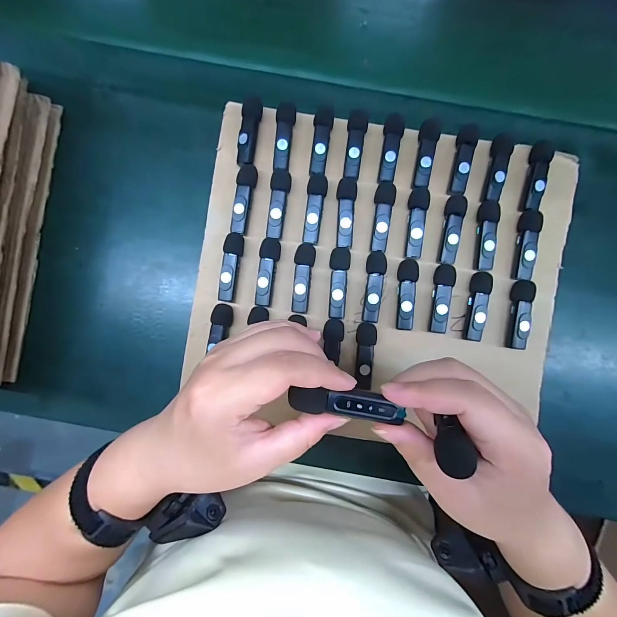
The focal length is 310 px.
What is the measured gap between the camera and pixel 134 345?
0.33 m

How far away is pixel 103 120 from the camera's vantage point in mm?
328

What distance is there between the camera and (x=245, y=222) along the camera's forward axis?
0.29m

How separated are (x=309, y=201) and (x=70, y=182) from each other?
26.2 centimetres

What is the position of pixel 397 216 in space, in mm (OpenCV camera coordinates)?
(87, -89, 298)

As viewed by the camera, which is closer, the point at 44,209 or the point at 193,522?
the point at 193,522

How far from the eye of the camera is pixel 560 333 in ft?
1.05

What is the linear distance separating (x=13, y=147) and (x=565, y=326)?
0.57 metres

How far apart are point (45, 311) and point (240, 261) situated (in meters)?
0.22

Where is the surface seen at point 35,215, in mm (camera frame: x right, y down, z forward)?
(-282, -97, 317)

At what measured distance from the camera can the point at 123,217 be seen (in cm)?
32.9

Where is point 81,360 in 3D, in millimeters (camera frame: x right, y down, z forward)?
(-242, 55, 327)

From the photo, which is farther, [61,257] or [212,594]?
[61,257]

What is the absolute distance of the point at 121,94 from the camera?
1.069 ft

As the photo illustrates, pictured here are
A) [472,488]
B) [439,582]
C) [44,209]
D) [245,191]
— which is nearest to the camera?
[472,488]

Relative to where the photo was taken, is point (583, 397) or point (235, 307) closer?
point (235, 307)

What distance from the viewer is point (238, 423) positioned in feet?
0.50

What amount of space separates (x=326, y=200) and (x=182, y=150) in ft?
0.55

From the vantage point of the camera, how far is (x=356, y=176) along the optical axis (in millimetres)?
293

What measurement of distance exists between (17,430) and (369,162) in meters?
1.36

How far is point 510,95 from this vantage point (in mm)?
543

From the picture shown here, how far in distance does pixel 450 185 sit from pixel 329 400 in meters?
0.24

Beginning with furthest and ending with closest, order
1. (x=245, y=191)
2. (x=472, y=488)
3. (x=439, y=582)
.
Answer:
(x=245, y=191)
(x=439, y=582)
(x=472, y=488)
